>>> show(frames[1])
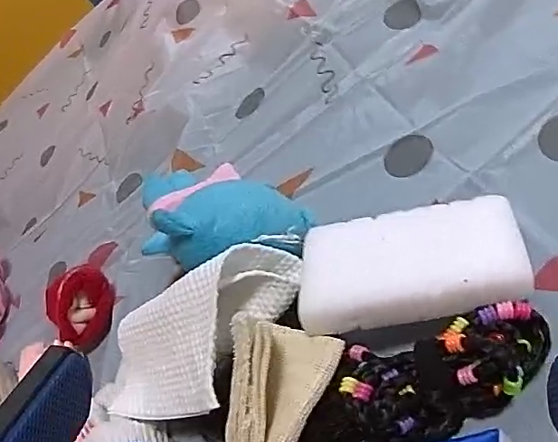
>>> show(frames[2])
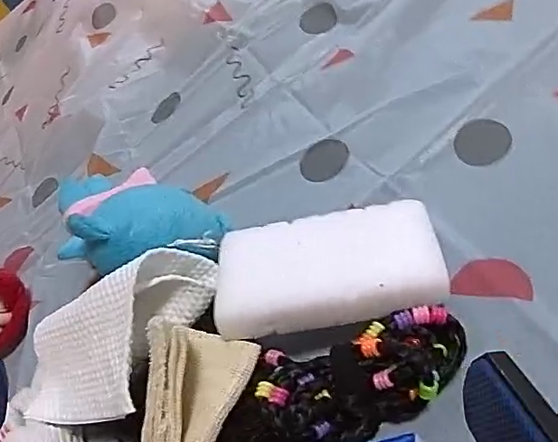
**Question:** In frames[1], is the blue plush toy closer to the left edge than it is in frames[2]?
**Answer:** No

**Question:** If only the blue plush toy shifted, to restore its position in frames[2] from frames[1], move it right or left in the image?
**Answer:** Left

